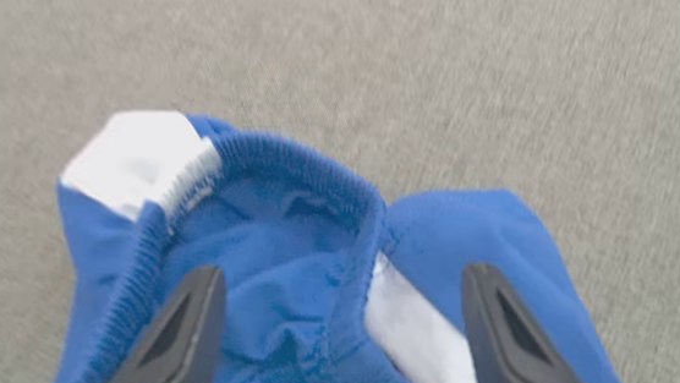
### Quick one: depth of pixel (274, 365)? Round it. Write numbers in words.
fifteen centimetres

### I'm trying to figure out if pixel (645, 245) or pixel (163, 245) is closer to the camera. Which?
pixel (163, 245)

### From the camera, how far is pixel (656, 226)? Round it. Write numbers in words.
twenty-two centimetres

### Tell me the distance between pixel (672, 364) and pixel (656, 226). Round it. Write numbers in words.
five centimetres

